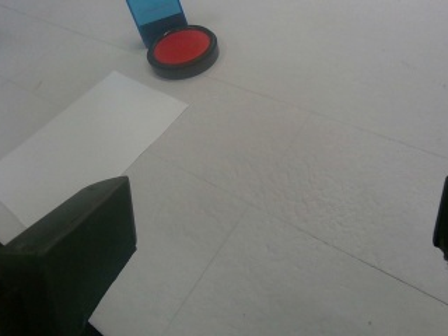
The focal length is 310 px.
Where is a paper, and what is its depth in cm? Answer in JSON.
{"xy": [84, 149], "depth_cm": 24.9}
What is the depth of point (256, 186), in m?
0.209
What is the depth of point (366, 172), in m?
0.204
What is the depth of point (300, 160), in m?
0.217
